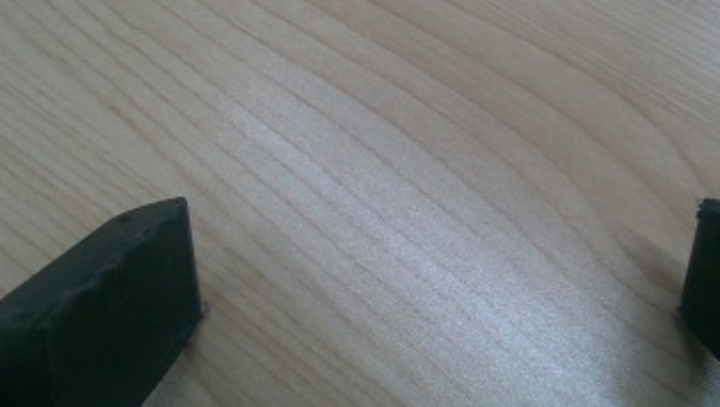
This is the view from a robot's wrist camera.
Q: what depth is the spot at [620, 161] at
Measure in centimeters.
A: 10.6 cm
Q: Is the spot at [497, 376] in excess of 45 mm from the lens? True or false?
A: true
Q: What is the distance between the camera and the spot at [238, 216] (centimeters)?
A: 10.7 cm
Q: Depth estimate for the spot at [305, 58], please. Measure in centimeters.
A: 12.3 cm
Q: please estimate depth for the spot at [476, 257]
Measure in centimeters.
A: 10.0 cm
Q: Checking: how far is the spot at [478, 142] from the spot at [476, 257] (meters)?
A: 0.027 m
